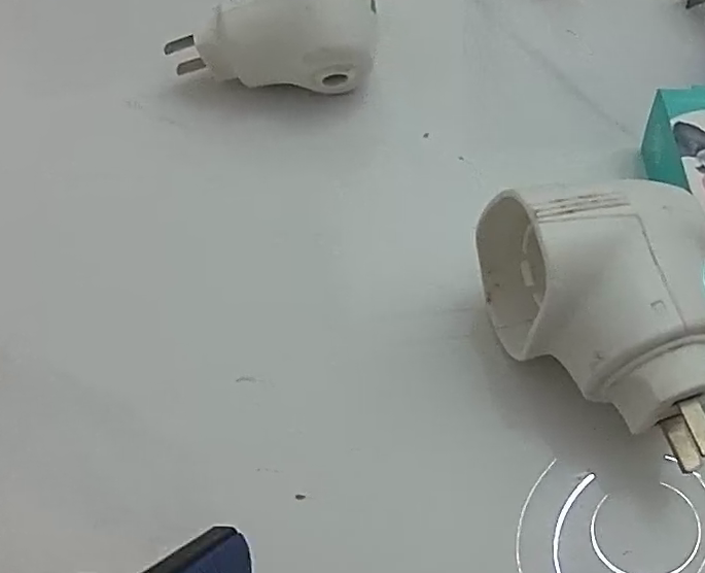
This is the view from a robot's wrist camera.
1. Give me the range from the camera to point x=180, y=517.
approx. 0.203 m
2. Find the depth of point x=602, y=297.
approx. 0.178 m
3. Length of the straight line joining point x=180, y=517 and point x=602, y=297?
approx. 0.126 m
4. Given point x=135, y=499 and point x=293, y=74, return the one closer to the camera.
point x=135, y=499
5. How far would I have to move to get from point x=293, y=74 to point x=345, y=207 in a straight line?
approx. 0.054 m
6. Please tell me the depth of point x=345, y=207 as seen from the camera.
approx. 0.257 m
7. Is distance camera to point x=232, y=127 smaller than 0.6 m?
yep
